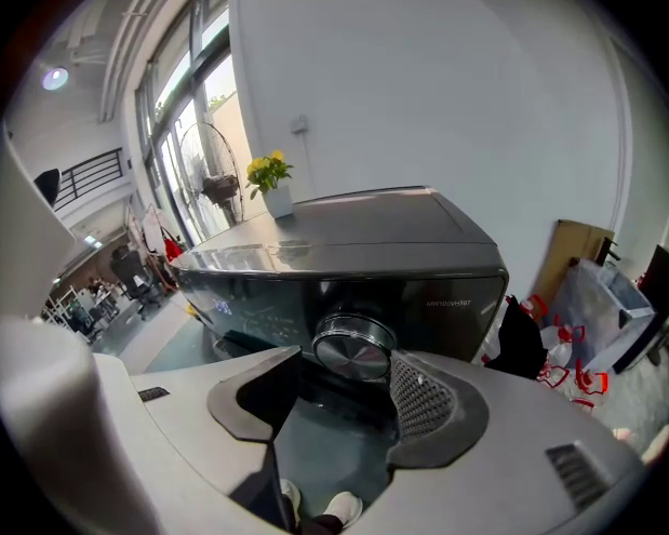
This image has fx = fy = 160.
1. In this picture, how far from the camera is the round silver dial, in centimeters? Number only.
10.1
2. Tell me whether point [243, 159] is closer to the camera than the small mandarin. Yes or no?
Small mandarin not found.
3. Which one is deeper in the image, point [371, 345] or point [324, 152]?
point [324, 152]
